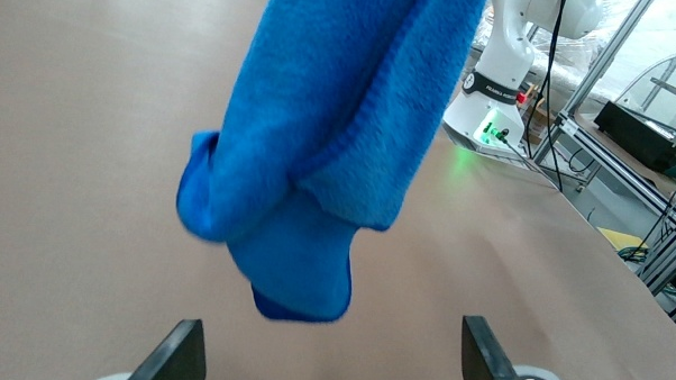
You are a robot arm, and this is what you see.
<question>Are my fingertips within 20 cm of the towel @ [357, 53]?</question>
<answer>yes</answer>
